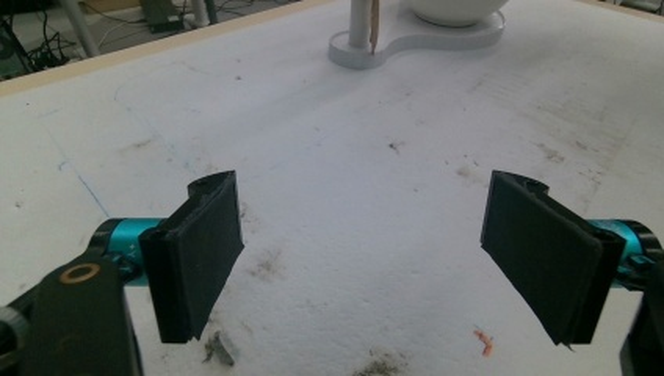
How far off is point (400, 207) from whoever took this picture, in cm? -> 21 cm
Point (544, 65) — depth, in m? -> 0.36 m
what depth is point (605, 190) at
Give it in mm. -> 225 mm
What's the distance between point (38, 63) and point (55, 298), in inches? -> 73 in
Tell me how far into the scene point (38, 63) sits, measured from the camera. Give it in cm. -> 140 cm
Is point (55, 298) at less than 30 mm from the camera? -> no
